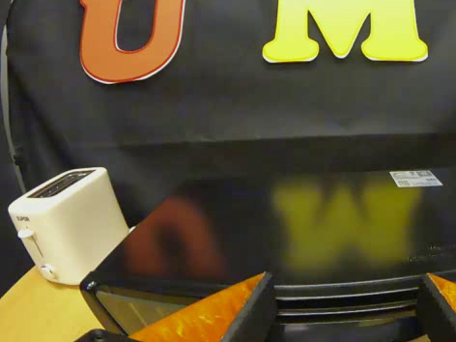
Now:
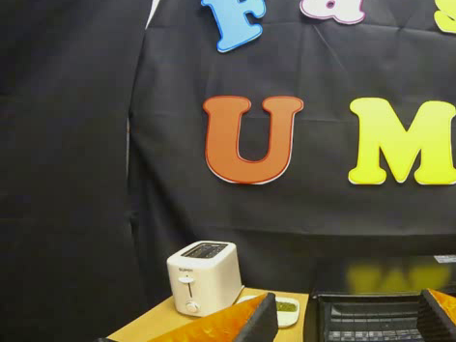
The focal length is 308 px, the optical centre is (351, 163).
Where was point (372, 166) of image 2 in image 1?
[298, 37]
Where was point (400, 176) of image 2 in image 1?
[340, 49]
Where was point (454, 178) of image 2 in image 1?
[421, 53]
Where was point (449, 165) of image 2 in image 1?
[413, 36]
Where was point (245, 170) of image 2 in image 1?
[124, 64]
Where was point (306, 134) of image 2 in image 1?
[204, 5]
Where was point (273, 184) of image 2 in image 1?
[161, 76]
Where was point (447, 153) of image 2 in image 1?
[410, 19]
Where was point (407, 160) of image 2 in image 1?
[349, 28]
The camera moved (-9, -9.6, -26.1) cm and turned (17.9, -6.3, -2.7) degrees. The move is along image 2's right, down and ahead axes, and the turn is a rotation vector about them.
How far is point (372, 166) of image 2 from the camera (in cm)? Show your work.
Match in image 1: (298, 37)
Lens distortion: too large to triangulate
Depth by eye ≈ 83.7 cm
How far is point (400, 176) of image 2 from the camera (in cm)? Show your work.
Match in image 1: (340, 49)
Lens distortion: too large to triangulate
Depth by eye ≈ 84.6 cm
